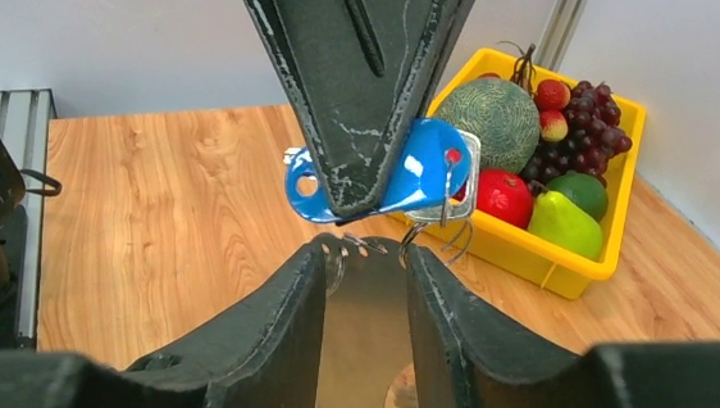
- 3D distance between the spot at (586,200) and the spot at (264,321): 21.4 inches
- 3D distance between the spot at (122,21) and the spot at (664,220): 27.2 inches
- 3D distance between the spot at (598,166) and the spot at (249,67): 18.0 inches
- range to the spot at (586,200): 22.6 inches
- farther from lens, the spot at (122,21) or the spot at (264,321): the spot at (122,21)
